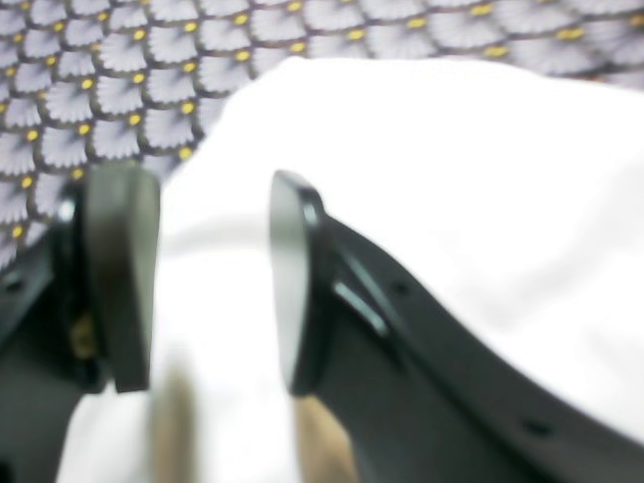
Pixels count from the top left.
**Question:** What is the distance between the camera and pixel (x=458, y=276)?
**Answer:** 194mm

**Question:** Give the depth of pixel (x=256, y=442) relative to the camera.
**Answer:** 171mm

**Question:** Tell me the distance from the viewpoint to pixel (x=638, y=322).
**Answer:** 185mm

